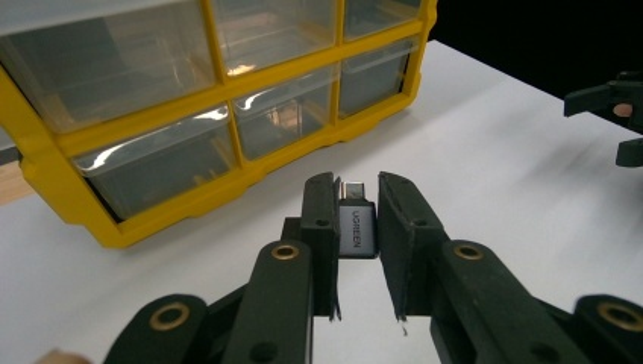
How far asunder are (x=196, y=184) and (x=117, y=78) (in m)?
0.120

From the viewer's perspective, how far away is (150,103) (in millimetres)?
236

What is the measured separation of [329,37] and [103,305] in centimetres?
29.6

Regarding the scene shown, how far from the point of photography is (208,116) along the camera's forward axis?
264 mm

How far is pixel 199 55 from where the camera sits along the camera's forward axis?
0.238 meters

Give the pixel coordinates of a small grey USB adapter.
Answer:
(357,226)

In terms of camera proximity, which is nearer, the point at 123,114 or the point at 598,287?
the point at 123,114

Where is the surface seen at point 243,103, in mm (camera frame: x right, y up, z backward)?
(-67, 66, -278)

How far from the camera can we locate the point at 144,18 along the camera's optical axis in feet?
0.662

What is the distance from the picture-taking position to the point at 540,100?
0.483 m

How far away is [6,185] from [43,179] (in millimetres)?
229

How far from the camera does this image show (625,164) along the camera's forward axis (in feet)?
0.882

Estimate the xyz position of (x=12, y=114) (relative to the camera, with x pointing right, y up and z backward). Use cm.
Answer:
(-17.3, 3.8, -18.2)

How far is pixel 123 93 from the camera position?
0.724 feet

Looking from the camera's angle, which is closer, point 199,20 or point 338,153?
point 199,20

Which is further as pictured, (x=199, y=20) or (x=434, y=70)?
(x=434, y=70)

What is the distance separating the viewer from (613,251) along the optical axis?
31.1 centimetres

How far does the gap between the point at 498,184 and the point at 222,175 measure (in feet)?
0.977
